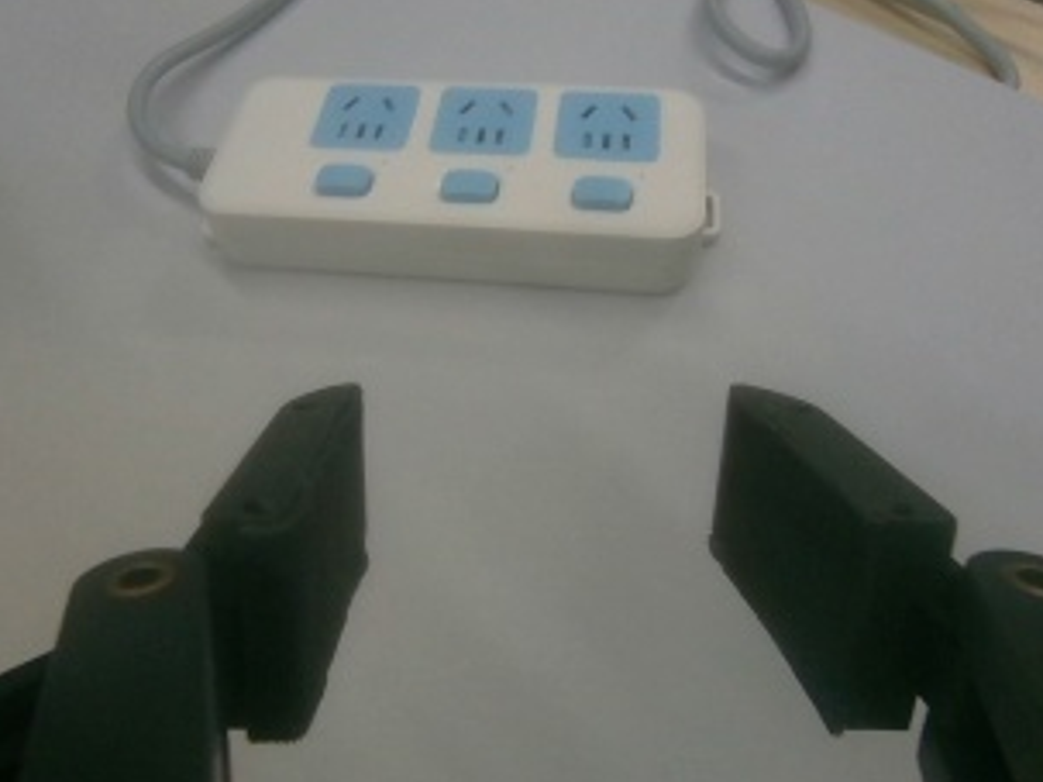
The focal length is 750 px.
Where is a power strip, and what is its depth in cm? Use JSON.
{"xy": [511, 184], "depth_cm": 24.2}
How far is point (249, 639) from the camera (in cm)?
7.1
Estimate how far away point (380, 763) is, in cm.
18.4
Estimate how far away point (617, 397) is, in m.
0.233
